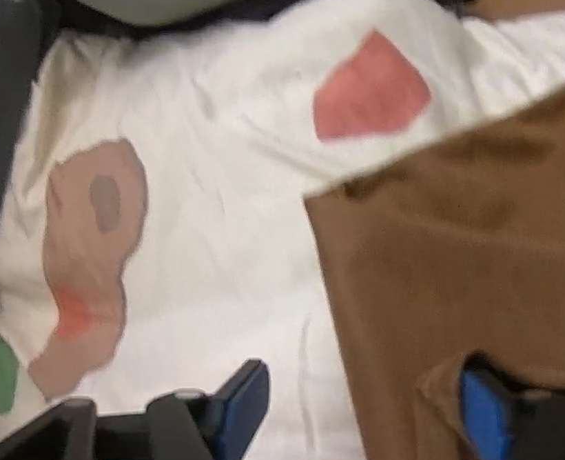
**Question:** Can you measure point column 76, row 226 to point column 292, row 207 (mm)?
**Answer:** approx. 123 millimeters

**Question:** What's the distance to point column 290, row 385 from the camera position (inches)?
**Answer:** approx. 7.7 inches

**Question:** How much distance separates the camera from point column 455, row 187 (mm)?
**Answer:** approx. 210 millimeters

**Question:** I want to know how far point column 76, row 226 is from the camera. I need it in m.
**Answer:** approx. 0.262 meters

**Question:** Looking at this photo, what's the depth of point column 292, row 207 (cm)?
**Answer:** approx. 22.8 centimeters

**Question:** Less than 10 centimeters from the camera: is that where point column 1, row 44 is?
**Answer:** no

